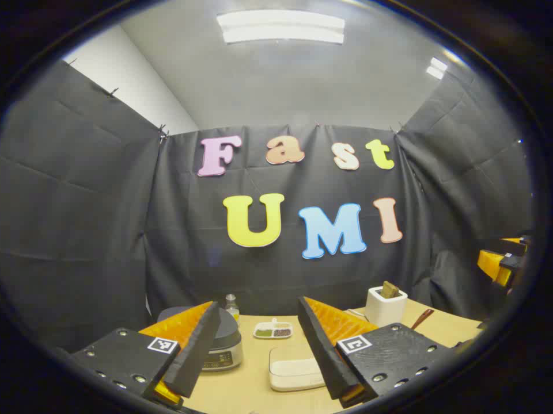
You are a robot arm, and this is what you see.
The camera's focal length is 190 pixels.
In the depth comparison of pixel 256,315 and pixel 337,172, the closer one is pixel 256,315.
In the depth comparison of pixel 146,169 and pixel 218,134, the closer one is pixel 146,169.
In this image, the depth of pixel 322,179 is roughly 1107 mm.
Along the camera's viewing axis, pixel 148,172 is 1085 mm out.
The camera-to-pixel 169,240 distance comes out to 983 mm.
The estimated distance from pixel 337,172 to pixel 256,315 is 1094 mm.
